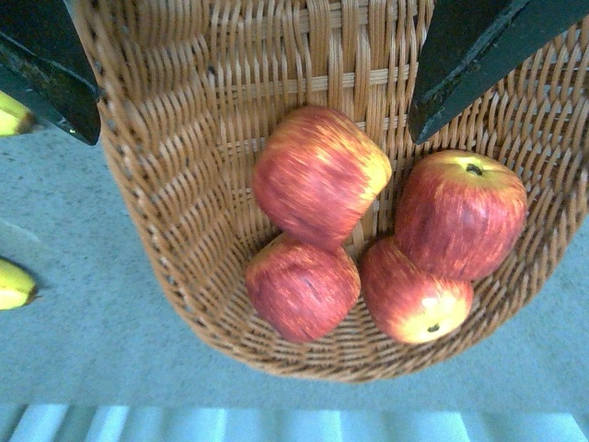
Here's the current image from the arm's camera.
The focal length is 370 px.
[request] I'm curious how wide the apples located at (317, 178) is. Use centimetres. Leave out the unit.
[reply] 6.1
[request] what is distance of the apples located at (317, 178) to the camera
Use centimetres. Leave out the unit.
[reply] 17.2
